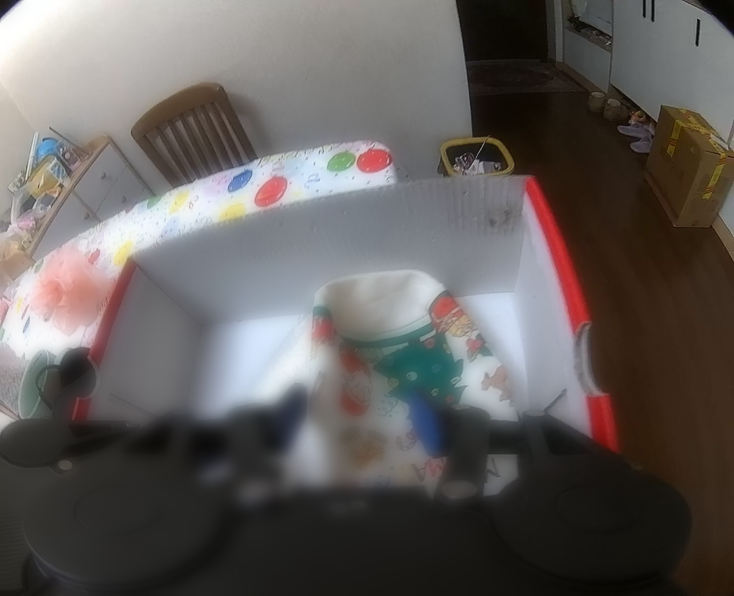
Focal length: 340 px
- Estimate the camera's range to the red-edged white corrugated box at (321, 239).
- 19.4 centimeters
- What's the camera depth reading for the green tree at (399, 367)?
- 21.4 centimeters
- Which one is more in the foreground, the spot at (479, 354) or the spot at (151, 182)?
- the spot at (479, 354)
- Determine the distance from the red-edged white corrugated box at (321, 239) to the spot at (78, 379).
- 27.8 centimeters
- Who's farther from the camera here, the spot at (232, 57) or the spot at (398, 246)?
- the spot at (232, 57)
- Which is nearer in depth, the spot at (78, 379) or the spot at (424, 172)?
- the spot at (78, 379)
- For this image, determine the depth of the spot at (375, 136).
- 104.6 centimeters
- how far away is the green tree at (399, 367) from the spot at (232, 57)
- 104.1 centimeters
